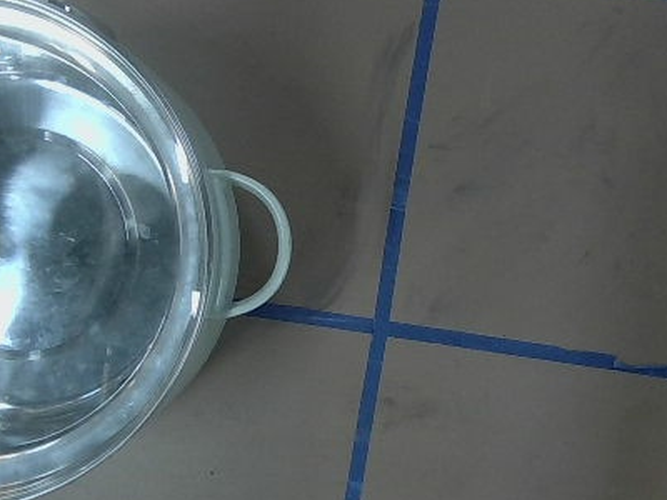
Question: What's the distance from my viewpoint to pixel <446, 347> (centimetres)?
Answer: 49.7 centimetres.

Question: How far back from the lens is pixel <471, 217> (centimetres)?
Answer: 49.8 centimetres.

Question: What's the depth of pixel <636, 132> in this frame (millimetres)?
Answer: 503 millimetres.

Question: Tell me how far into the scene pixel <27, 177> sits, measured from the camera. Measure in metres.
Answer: 0.415 metres.

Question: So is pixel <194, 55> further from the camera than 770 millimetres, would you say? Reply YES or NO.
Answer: NO.

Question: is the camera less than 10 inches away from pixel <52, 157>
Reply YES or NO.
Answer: NO.

